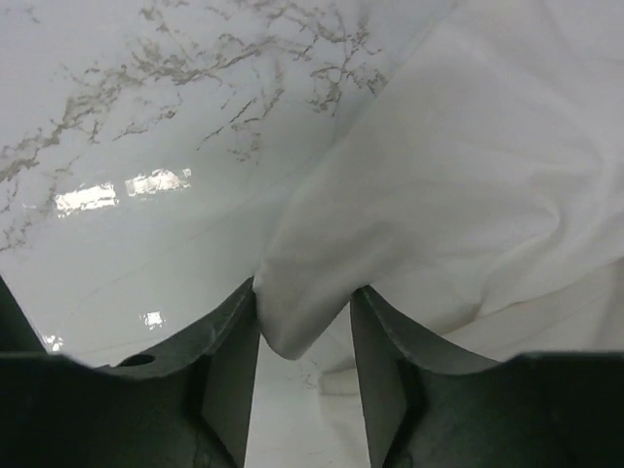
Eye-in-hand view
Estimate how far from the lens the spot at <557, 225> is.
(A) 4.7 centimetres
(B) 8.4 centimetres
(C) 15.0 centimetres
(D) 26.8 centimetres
(C) 15.0 centimetres

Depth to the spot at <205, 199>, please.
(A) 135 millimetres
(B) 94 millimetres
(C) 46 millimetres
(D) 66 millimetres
(A) 135 millimetres

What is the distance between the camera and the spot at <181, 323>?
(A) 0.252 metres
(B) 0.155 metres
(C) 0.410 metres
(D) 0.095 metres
(B) 0.155 metres

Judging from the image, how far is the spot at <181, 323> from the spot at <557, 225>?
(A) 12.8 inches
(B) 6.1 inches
(B) 6.1 inches

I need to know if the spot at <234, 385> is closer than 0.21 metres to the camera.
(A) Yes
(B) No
(A) Yes

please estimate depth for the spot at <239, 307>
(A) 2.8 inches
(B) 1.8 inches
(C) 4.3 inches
(C) 4.3 inches

